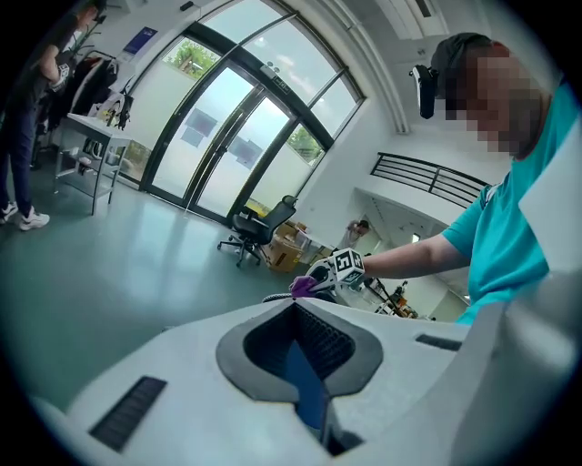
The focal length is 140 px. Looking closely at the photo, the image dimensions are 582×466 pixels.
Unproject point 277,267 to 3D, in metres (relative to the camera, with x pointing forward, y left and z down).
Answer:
(2.200, 0.279, 0.578)

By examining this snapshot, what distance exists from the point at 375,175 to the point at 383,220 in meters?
1.865

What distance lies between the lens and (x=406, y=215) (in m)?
3.070

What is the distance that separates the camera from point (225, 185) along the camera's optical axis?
2173 millimetres

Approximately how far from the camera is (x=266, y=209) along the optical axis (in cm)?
275.7

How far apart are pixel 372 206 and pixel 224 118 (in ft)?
14.291

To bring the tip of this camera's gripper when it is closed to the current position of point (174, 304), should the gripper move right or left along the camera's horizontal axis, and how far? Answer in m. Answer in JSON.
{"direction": "left", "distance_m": 0.896}

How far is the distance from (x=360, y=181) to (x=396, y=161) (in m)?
1.141

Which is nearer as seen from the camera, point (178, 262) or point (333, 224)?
point (178, 262)

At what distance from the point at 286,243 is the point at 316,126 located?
7.807ft

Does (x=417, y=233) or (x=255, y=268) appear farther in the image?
(x=417, y=233)

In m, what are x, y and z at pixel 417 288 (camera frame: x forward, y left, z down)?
(3.703, -4.355, 2.030)

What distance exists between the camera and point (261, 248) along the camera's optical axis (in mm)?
2441

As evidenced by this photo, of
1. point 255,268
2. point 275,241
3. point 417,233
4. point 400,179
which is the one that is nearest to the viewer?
point 255,268

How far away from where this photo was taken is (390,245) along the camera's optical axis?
15.848 ft

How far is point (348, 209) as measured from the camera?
11.552 feet

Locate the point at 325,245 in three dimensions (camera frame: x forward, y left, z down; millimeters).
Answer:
(2568, -573, 256)

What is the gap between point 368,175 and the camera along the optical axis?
3.133 m

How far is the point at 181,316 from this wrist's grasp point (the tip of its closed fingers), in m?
1.150

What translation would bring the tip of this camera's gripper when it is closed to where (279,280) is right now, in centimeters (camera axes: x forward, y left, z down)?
(189.2, 23.8, 68.6)

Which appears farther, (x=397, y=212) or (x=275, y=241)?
(x=397, y=212)

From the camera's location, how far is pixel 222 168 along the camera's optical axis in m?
2.016

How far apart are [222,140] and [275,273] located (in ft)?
7.523

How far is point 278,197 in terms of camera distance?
9.057ft

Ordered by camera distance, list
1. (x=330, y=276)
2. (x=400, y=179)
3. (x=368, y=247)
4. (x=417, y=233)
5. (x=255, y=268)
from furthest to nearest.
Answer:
(x=368, y=247)
(x=417, y=233)
(x=400, y=179)
(x=255, y=268)
(x=330, y=276)

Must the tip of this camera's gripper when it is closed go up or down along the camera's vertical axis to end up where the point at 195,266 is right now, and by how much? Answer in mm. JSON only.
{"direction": "down", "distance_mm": 304}

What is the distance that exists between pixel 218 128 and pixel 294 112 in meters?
1.385
